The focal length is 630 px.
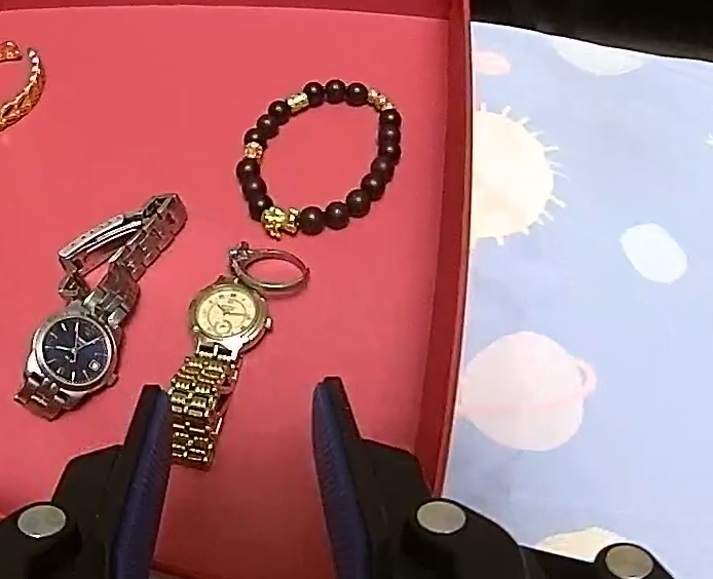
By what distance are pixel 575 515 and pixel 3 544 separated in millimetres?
130

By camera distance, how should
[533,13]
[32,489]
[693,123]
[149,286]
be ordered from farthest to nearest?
1. [533,13]
2. [693,123]
3. [149,286]
4. [32,489]

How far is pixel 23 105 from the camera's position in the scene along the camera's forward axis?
0.227 meters

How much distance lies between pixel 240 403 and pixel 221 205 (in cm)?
7.1

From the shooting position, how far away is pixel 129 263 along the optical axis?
0.592ft

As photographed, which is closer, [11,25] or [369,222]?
[369,222]

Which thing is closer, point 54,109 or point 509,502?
point 509,502

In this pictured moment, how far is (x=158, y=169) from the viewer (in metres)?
0.211

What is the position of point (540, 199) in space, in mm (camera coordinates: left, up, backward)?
(-62, 29, -204)

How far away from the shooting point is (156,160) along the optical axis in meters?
0.214

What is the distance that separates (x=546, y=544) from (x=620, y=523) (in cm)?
2.1

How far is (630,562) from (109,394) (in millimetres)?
137

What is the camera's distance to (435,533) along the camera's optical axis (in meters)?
0.080

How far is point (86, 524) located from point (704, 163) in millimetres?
236

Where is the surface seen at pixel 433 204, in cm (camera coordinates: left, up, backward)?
(-2.5, 2.7, -20.2)

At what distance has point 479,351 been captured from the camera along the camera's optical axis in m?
0.173

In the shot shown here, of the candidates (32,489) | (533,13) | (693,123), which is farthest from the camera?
(533,13)

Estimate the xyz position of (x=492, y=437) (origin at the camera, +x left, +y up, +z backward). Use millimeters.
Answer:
(-36, -38, -159)

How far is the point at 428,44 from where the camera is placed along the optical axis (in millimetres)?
251

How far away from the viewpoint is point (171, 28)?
0.855 ft

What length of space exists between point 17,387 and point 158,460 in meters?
0.084

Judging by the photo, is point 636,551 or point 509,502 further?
point 509,502

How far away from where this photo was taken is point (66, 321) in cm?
16.4
